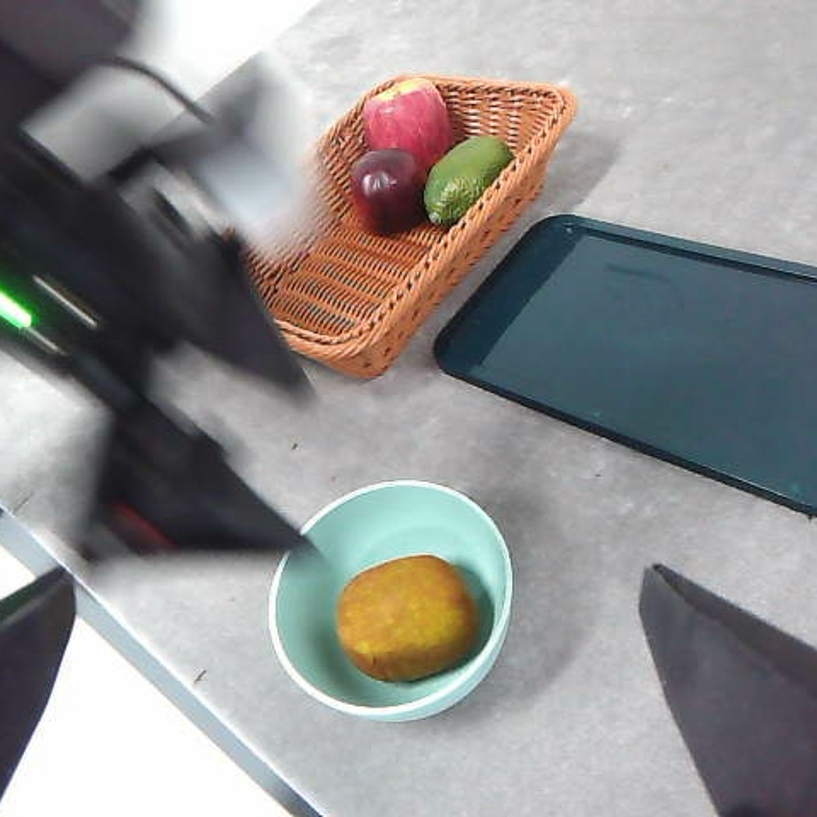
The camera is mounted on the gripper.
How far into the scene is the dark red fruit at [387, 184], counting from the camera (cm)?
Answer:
56.7
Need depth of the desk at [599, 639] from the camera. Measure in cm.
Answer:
37.5
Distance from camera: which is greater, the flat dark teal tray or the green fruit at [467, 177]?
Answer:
green fruit
